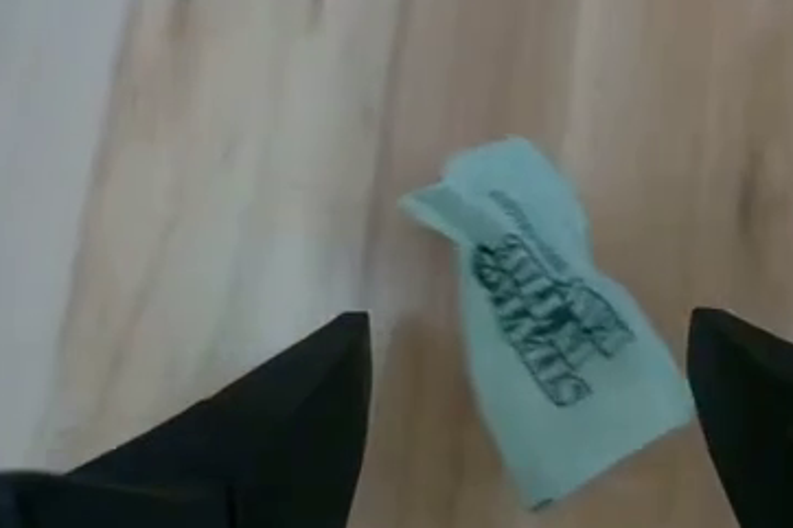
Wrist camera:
What's the left-right separation from the fingertips to the green packet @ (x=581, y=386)?
right 9 mm
what's the forward distance to the green packet from the fingertips along the tool axis
approximately 11 mm
